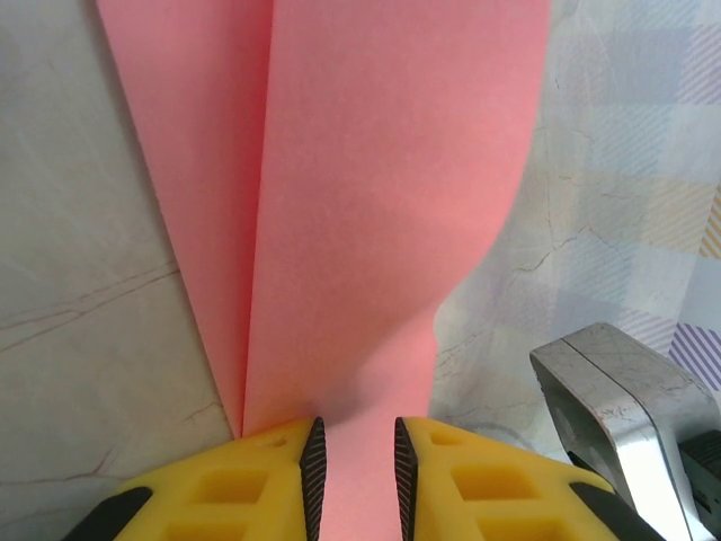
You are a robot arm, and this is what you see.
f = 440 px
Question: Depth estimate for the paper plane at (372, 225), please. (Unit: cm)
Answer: The image puts the paper plane at (372, 225) at a depth of 8.8 cm.

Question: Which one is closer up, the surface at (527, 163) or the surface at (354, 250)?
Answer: Of the surface at (527, 163) and the surface at (354, 250), the one in front from the camera's view is the surface at (354, 250).

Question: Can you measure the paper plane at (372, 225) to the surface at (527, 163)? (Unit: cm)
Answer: As the crow flies, the paper plane at (372, 225) to the surface at (527, 163) is 7.3 cm.

